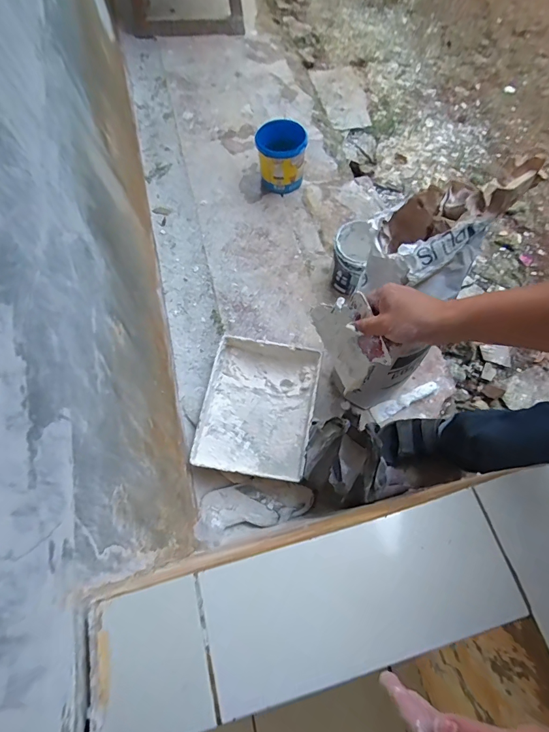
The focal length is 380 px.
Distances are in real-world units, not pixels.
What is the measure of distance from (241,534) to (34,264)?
721 millimetres

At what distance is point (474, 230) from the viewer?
2.046 ft

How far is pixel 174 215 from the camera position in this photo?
132.7cm

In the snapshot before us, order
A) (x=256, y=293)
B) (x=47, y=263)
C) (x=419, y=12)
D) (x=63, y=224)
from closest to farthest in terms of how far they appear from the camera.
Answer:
(x=47, y=263) < (x=63, y=224) < (x=256, y=293) < (x=419, y=12)

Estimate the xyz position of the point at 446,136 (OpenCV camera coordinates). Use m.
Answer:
(0.754, -1.003, 1.672)

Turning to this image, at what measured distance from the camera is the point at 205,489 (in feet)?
3.17

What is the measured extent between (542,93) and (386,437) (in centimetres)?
190.5

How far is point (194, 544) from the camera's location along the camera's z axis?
0.81 meters

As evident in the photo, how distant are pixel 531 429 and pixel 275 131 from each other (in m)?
1.18

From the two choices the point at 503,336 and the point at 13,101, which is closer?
the point at 503,336

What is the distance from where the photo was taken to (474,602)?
0.36 metres

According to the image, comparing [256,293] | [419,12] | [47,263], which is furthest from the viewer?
[419,12]

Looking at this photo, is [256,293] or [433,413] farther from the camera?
[256,293]

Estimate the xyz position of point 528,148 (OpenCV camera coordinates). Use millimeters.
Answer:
(1088, -932, 1636)

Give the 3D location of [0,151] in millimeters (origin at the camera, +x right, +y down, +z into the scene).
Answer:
(-320, -249, 449)

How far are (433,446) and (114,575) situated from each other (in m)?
0.75

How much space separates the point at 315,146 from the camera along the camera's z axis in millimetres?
1449

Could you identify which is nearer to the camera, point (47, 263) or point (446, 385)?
point (47, 263)

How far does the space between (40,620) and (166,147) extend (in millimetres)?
1561

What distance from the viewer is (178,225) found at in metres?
1.31

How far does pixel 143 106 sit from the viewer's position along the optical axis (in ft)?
5.09

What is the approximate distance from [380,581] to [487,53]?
8.410 ft

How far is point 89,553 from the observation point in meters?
0.41
